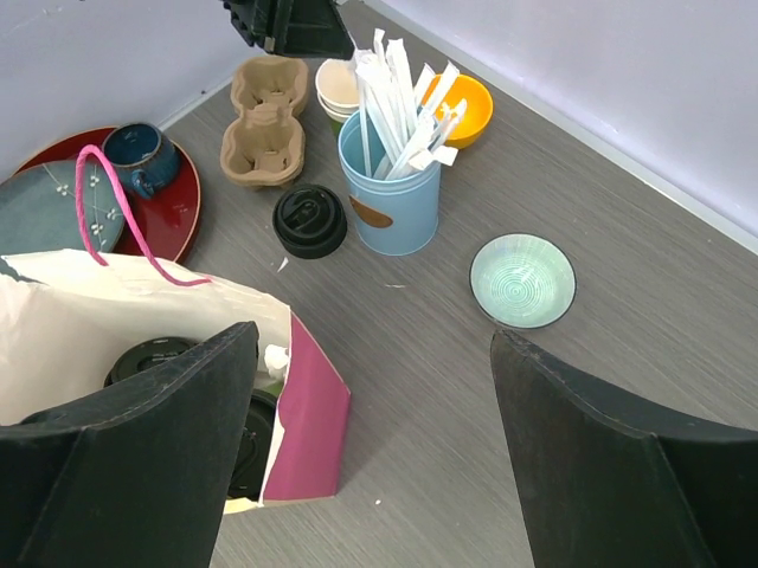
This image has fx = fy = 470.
How far must the end effector move forward until its tips are level with the black lid at column 309, row 213 (cm)?
Answer: 34cm
How far should you strafe to line up with the black lid at column 309, row 213 (cm)?
Answer: 8cm to the left
What's the lateral misalignment of the pale green bowl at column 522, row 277 relative to the jaws (cm)?
Answer: 16cm to the right
